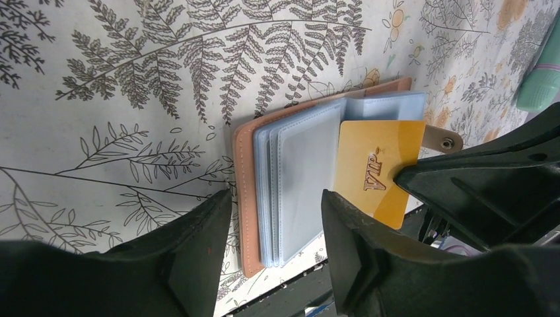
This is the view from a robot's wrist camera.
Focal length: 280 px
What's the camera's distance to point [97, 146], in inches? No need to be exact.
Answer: 4 in
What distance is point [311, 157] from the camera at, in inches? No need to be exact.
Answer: 6 in
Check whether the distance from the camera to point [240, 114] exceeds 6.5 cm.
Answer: yes
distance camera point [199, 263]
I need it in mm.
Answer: 85 mm
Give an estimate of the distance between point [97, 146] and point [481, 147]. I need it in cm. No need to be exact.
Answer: 22 cm
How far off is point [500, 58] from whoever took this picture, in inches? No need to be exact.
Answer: 14 in
